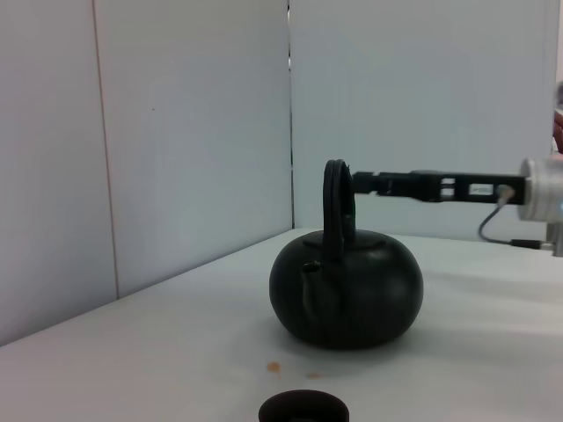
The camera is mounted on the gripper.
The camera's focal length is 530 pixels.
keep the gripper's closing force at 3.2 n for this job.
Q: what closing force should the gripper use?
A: 3.2 n
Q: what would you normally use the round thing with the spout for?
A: it's normally used for brewing and pouring tea.
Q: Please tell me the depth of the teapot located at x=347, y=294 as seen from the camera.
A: About 16.1 in
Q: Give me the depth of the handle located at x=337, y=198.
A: About 16.3 in
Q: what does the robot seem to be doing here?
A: reaching for the teapot's handle
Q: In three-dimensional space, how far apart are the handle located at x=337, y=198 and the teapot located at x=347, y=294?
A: About 2.9 in
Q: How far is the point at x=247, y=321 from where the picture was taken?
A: About 20.8 in
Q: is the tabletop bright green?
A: no, it's white
